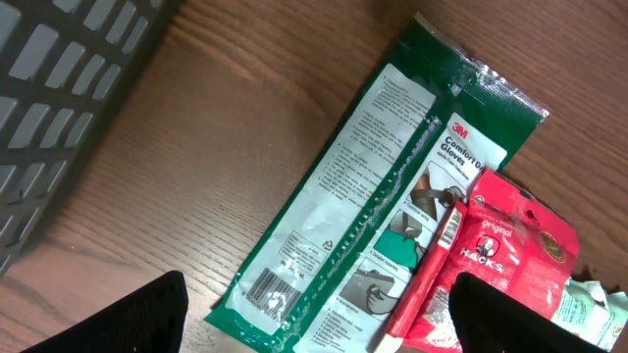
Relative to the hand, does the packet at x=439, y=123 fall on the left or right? Right.
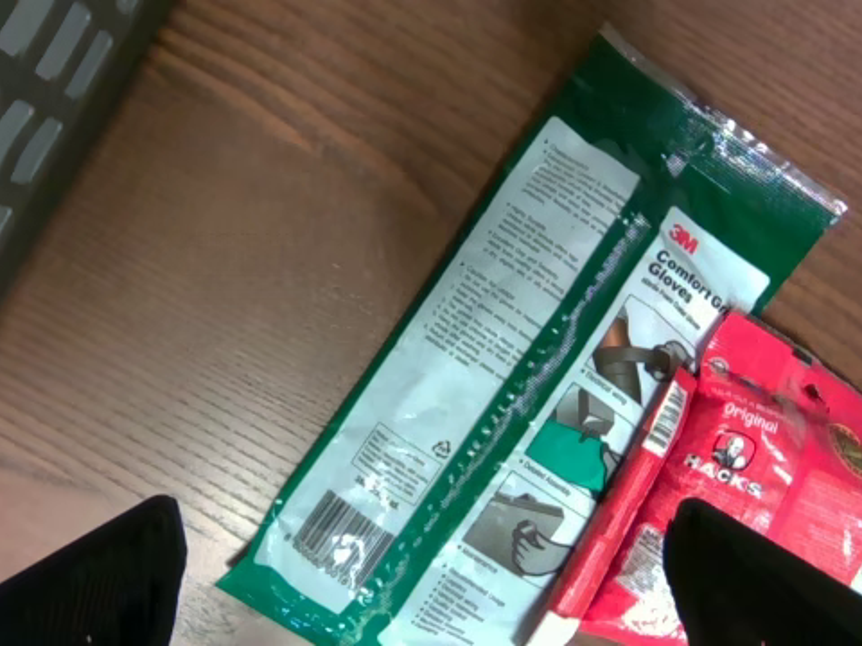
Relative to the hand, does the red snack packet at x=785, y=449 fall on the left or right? Right.
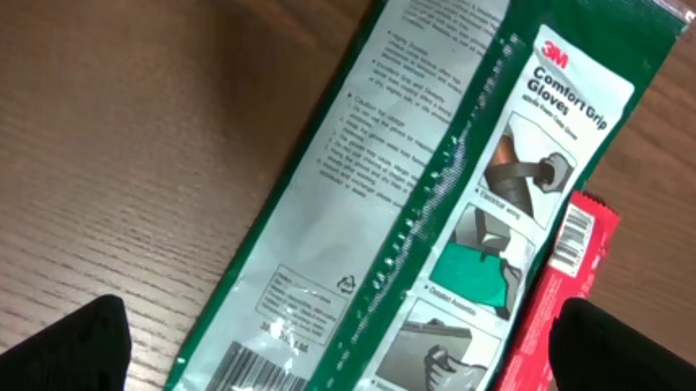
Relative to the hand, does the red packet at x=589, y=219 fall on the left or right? Right.
